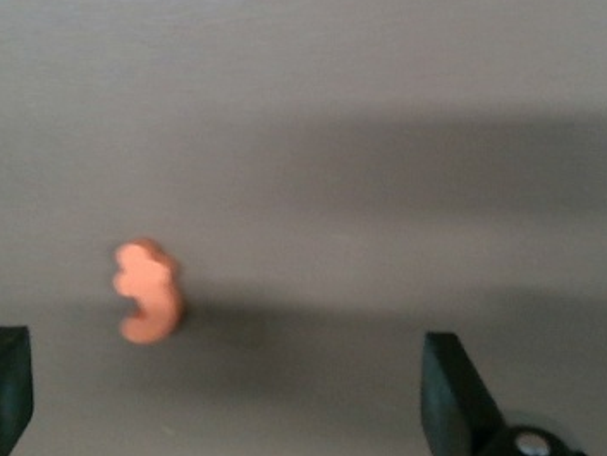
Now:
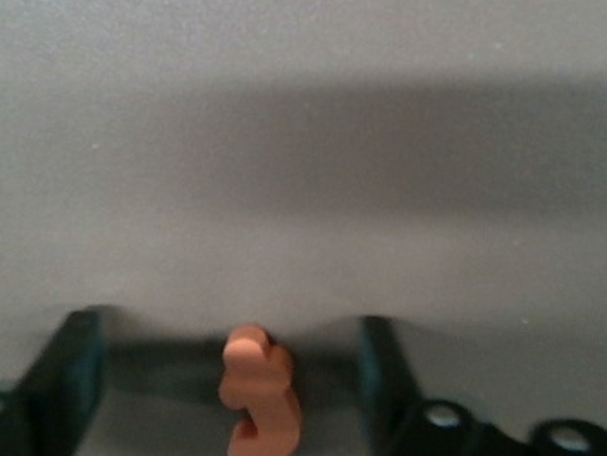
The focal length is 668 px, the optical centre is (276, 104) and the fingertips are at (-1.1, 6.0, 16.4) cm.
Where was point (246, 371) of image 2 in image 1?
[134, 267]
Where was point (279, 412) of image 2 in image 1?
[160, 299]
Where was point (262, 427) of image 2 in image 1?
[147, 310]
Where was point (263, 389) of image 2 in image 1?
[147, 282]
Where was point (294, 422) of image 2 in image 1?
[173, 306]
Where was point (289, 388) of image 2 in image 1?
[170, 282]
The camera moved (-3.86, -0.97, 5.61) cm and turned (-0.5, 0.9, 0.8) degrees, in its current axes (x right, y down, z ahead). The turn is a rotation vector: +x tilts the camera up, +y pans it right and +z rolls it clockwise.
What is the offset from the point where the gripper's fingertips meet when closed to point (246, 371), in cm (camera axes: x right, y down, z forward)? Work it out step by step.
Match in image 1: (134, 267)
Lens distortion: small
With the camera's turn undone = (134, 267) rotated by (0.5, -0.9, -0.8) degrees = (126, 263)
Shift in x = 126 − 246 = -120 px
Pixels from centre = 126 − 276 = -150 px
Depth = (focal length × move right − pixels from centre × move ahead) / shift = (668 × (-3.86) − (-150) × 5.61) / (-120) = (-2578.48 − (-841.5)) / (-120) = -1736.98 / (-120) = 14.5 cm
Right of the camera = (x − centre x) × depth / focal length = (246 − 276) × 14.5 / 668 = -0.7 cm
Down from the camera = (y − centre y) × depth / focal length = (371 − 104) × 14.5 / 668 = 5.8 cm
Offset = (right, down, depth) − fingertips = (-0.7, 5.8, 14.5) − (-1.1, 6.0, 16.4) = (0.4, -0.2, -1.9) cm
Would the fingertips close on that exact spot? yes
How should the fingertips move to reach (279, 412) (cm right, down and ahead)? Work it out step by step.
Match in image 1: (160, 299)
Lens distortion: small
With the camera's turn undone = (160, 299) rotated by (0.5, -0.9, -0.8) degrees = (152, 295)
Shift in x = 152 − 279 = -127 px
Pixels from centre = 152 − 276 = -124 px
Depth = (focal length × move right − pixels from centre × move ahead) / shift = (668 × (-3.86) − (-124) × 5.61) / (-127) = (-2578.48 − (-695.64)) / (-127) = -1882.84 / (-127) = 14.8 cm
Right of the camera = (x − centre x) × depth / focal length = (279 − 276) × 14.8 / 668 = 0.1 cm
Down from the camera = (y − centre y) × depth / focal length = (412 − 104) × 14.8 / 668 = 6.8 cm
Offset = (right, down, depth) − fingertips = (0.1, 6.8, 14.8) − (-1.1, 6.0, 16.4) = (1.2, 0.8, -1.6) cm
Would the fingertips close on that exact spot? yes
